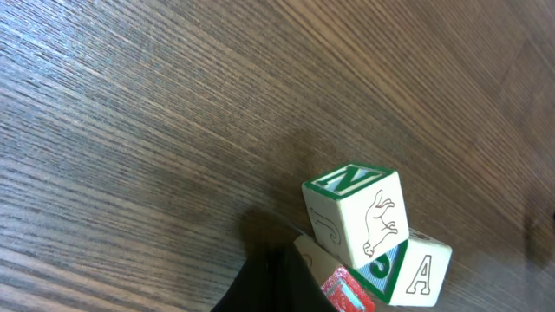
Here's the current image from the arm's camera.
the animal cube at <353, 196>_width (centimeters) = 3.9
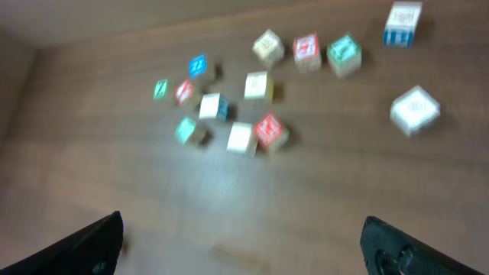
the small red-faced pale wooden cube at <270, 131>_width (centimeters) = 3.7
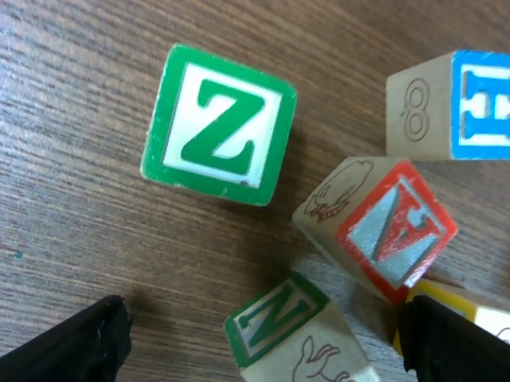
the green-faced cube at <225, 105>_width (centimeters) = 3.1
